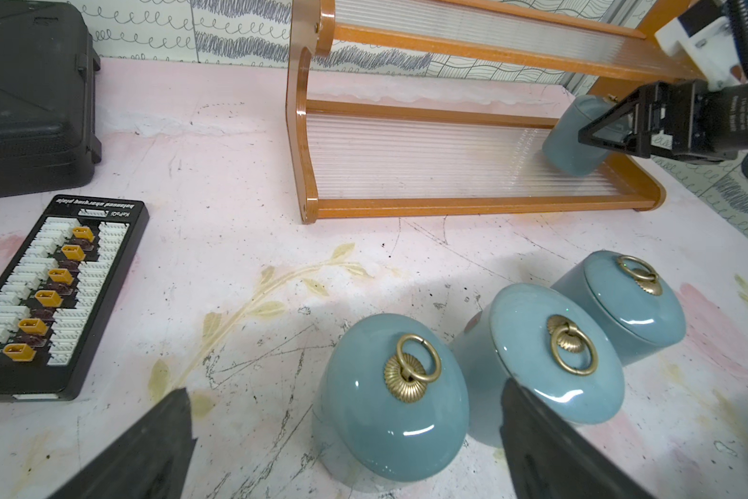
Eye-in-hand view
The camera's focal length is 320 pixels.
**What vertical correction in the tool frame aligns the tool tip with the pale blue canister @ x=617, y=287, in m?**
Down 0.057 meters

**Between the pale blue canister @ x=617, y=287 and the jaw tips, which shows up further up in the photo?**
The pale blue canister @ x=617, y=287

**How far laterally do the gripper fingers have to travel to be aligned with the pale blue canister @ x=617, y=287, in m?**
Right 0.197 meters

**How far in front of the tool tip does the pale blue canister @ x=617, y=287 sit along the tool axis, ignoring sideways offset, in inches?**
5.1 inches

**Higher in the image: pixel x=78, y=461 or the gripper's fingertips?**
The gripper's fingertips

